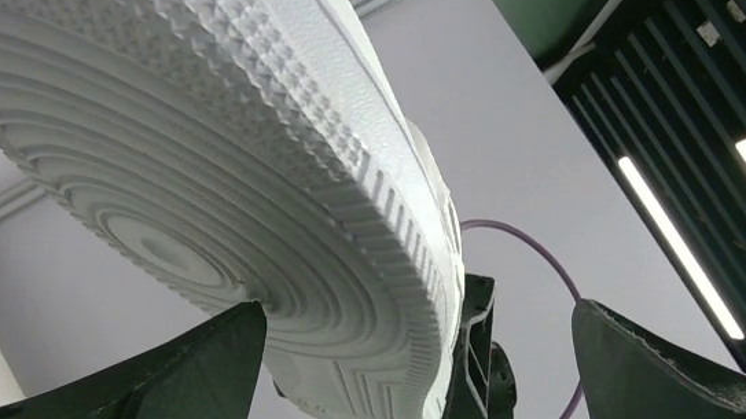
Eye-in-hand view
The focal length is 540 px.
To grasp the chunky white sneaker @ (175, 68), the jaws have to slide left.
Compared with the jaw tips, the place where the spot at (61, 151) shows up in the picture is higher.
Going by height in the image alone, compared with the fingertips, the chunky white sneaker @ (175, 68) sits higher.
